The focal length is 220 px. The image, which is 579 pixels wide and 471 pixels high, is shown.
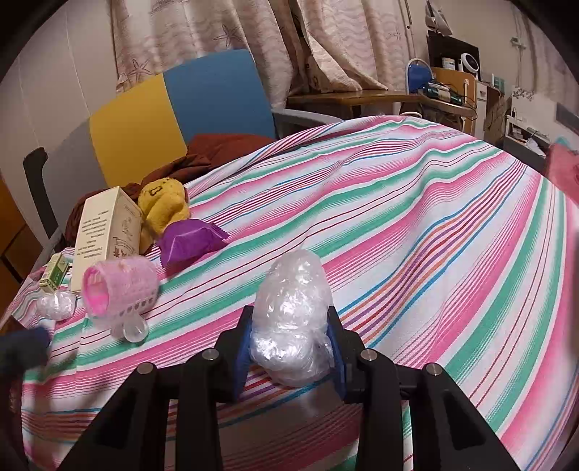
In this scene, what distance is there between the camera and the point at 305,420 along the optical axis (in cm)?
8.6

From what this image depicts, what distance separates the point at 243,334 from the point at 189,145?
0.60 m

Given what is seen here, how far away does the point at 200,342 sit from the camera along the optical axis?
0.424 ft

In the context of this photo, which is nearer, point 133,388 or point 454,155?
point 133,388

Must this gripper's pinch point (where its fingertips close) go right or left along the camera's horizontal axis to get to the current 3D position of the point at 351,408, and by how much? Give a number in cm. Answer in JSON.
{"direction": "right", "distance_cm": 3.0}

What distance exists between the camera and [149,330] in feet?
0.46

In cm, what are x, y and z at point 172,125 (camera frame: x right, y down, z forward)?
(-44.4, -48.7, 66.6)

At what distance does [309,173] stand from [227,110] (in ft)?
2.29

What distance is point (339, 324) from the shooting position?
3.78 inches

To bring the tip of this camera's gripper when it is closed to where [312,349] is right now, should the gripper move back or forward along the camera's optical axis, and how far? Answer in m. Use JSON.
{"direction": "back", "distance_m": 0.038}

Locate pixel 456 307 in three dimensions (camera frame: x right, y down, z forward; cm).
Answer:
(10.5, 3.4, 10.7)

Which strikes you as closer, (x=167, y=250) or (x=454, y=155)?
(x=167, y=250)

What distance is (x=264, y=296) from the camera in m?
0.11

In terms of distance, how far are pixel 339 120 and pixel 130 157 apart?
769 millimetres

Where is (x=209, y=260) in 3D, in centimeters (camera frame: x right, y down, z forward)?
(-6.9, 0.6, 18.6)

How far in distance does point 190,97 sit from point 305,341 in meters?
0.93

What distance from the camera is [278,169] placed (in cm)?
29.2

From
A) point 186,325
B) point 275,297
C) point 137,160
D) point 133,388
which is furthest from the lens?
point 137,160

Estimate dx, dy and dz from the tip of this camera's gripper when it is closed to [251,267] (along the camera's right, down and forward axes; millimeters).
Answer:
(-29, -25, 41)

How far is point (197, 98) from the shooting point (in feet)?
2.14

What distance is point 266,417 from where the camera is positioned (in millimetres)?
90

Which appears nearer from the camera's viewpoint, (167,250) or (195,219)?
(167,250)

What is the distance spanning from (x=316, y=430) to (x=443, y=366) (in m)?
0.07

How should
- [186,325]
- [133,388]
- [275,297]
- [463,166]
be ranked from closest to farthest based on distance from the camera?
1. [133,388]
2. [275,297]
3. [186,325]
4. [463,166]

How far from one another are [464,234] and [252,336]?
182mm

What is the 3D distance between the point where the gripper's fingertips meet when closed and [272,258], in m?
0.06

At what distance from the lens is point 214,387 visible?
0.06m
